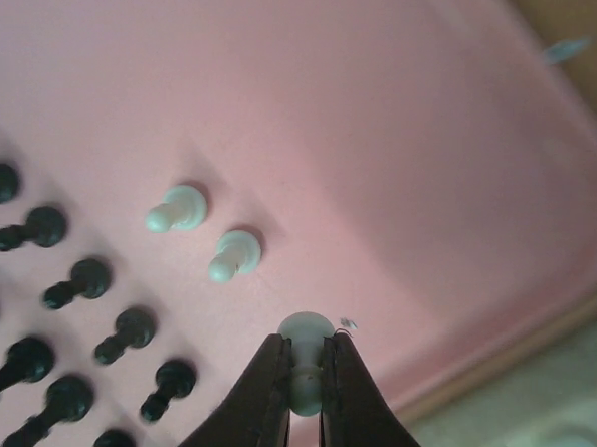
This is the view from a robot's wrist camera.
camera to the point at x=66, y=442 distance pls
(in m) About 0.176 metres.
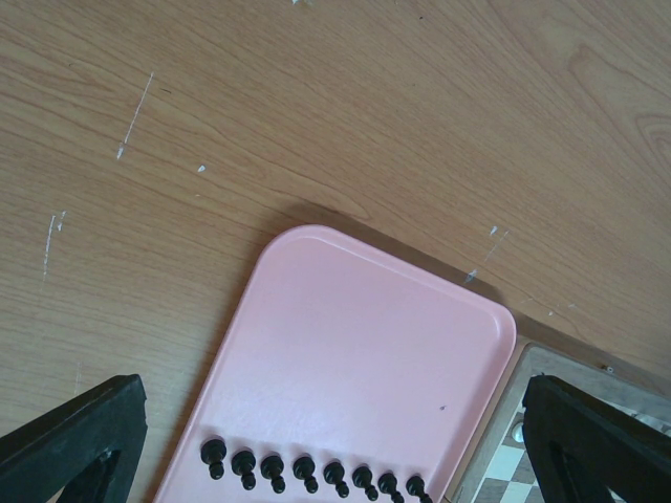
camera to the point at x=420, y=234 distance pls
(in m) About 0.284 metres.
